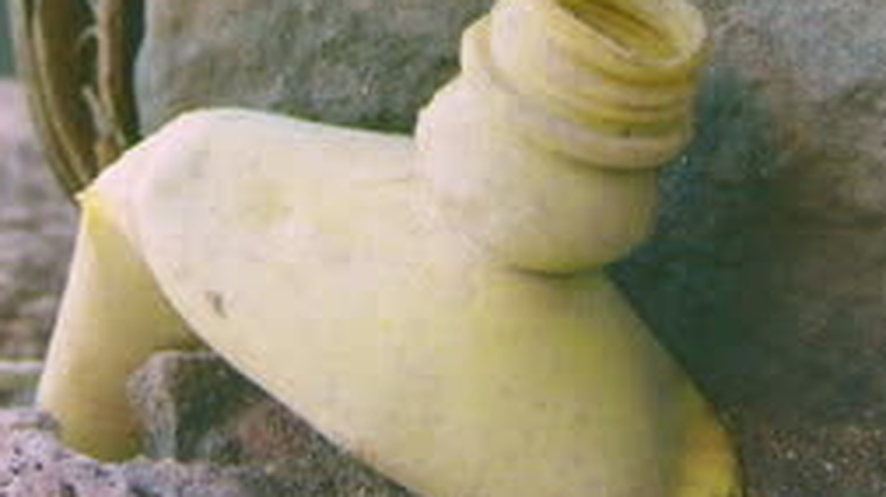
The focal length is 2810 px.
Looking at this photo, what's the depth of the yellow plastic bottle at 439,281? In centimeters, please. Answer in JSON. -> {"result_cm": 56}
